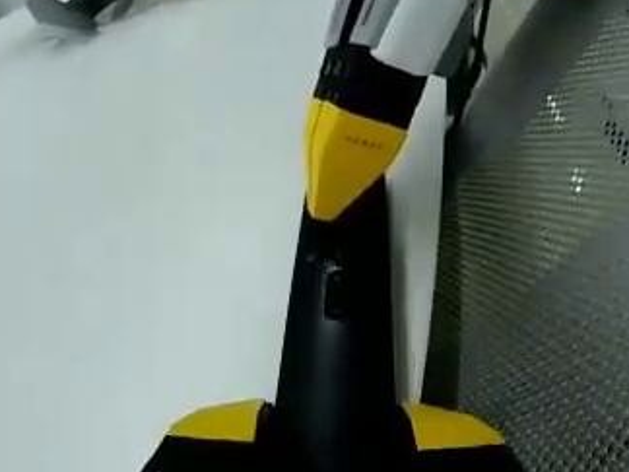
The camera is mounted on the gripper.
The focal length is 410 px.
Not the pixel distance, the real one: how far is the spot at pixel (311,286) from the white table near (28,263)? 15.9cm
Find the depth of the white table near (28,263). 18.3cm
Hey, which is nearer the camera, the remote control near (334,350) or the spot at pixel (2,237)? the remote control near (334,350)
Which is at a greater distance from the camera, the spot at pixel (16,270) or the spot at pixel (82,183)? the spot at pixel (82,183)
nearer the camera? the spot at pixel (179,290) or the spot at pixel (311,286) the spot at pixel (311,286)
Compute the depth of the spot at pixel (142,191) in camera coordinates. 21.7cm
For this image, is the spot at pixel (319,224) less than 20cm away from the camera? yep
